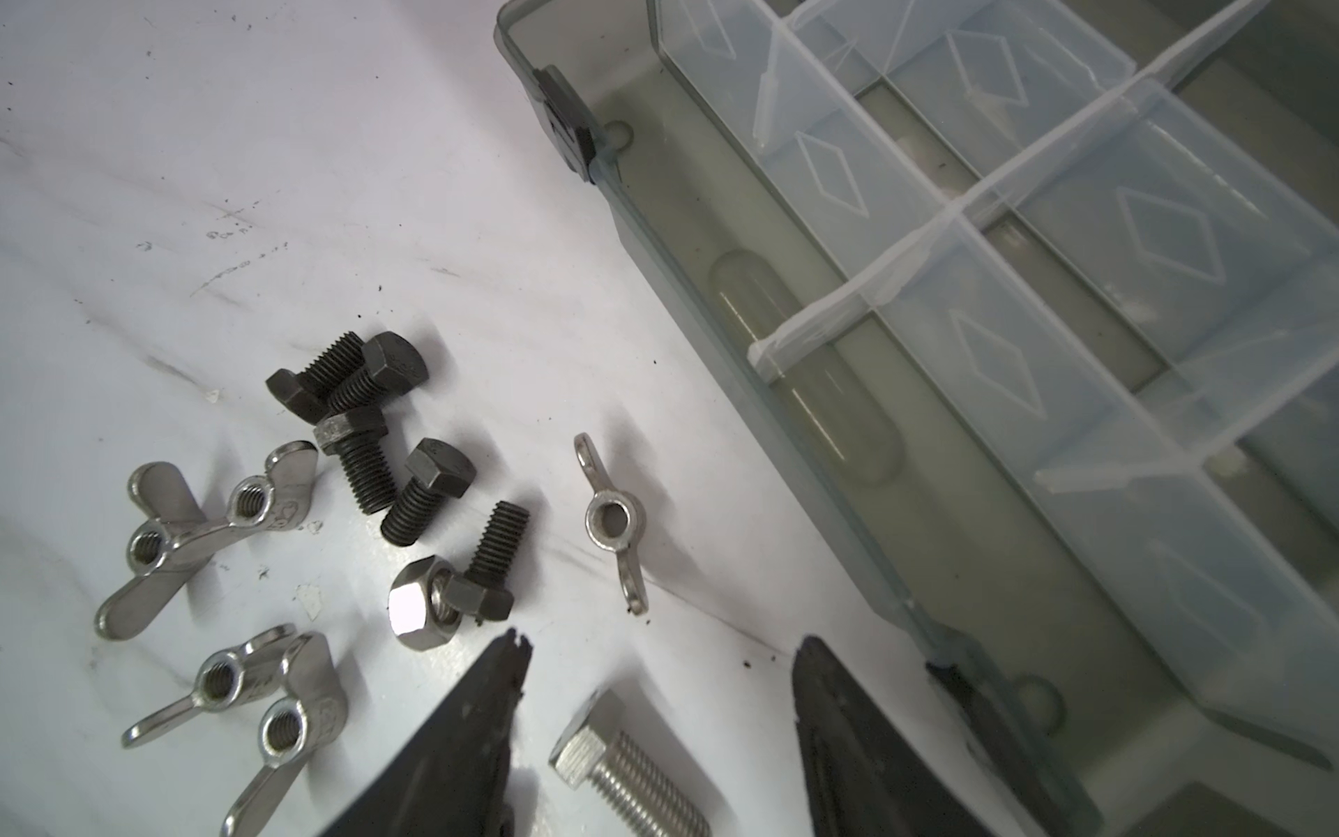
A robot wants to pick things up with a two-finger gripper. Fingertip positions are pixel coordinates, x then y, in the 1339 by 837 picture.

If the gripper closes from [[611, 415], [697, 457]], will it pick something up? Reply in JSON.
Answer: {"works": false, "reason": "misses"}

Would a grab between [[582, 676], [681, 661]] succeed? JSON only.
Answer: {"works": false, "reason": "misses"}

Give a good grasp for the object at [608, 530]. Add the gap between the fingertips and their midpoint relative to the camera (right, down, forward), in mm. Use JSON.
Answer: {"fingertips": [[557, 522], [680, 538]], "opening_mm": 44, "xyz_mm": [-13, 44, 163]}

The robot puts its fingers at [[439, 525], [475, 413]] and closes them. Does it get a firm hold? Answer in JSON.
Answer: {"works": false, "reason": "blocked"}

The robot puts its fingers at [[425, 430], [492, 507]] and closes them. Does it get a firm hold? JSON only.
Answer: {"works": true}

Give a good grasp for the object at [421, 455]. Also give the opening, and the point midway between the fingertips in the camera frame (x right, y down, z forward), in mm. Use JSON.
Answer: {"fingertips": [[424, 510], [484, 432]], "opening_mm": 33, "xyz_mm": [-73, 26, 173]}

